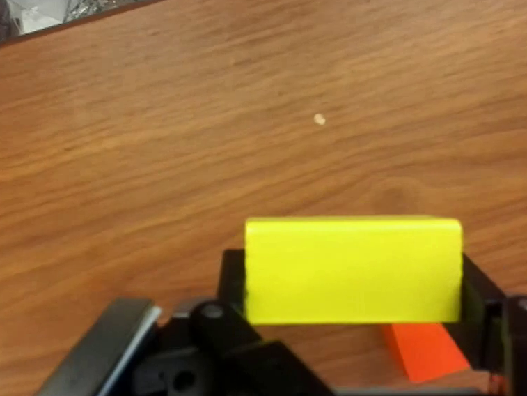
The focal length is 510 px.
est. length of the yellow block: 61 millimeters
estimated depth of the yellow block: 141 millimeters
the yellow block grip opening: 30 millimeters
